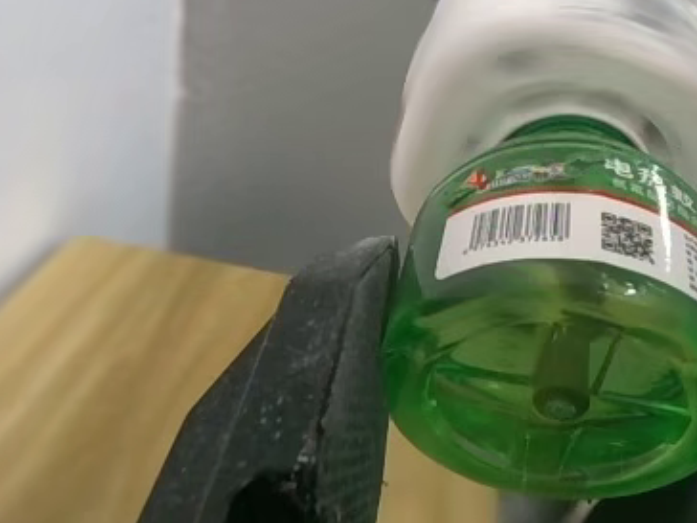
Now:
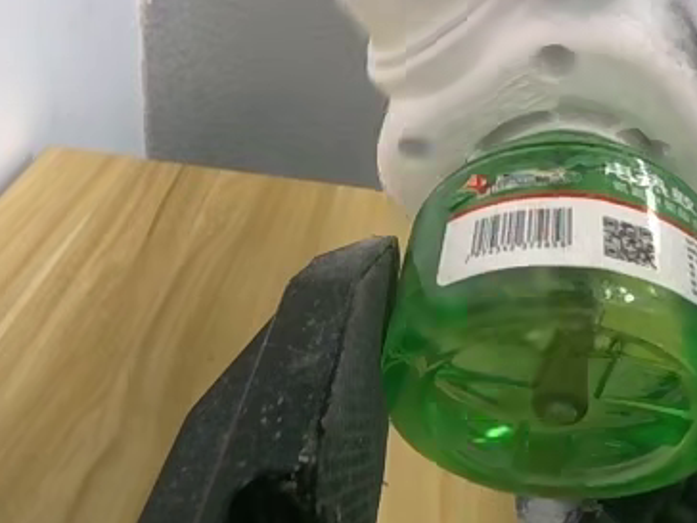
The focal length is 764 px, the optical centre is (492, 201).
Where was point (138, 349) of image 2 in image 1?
[140, 447]
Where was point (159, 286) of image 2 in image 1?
[167, 382]
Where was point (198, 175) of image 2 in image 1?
[214, 270]
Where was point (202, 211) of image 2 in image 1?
[215, 307]
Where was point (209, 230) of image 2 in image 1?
[220, 327]
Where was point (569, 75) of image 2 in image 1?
moved
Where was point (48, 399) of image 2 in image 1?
[47, 495]
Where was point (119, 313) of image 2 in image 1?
[125, 408]
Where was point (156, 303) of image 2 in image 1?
[162, 399]
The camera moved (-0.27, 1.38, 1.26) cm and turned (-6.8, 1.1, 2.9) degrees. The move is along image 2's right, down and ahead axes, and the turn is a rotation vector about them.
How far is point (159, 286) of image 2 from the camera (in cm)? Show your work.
In image 1: (167, 382)
Lens distortion: small
Without the rotation = (167, 382) rotated by (6.8, -1.1, -2.9) degrees = (164, 306)
Shift in y = 306 - 286 = 20 px
Pixels from centre = 306 - 201 = 105 px
Depth = (focal length * move down - pixels from centre * move ahead) / shift = (764 * 1.38 - 105 * 1.26) / 20 = (1054.32 - 132.3) / 20 = 922.02 / 20 = 46.1 cm
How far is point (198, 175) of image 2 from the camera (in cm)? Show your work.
In image 1: (214, 270)
Lens distortion: small
Without the rotation = (214, 270) rotated by (6.8, -1.1, -2.9) degrees = (200, 194)
Shift in y = 194 - 175 = 19 px
Pixels from centre = 194 - 201 = -7 px
Depth = (focal length * move down - pixels from centre * move ahead) / shift = (764 * 1.38 - (-7) * 1.26) / 19 = (1054.32 - (-8.82)) / 19 = 1063.14 / 19 = 56.0 cm
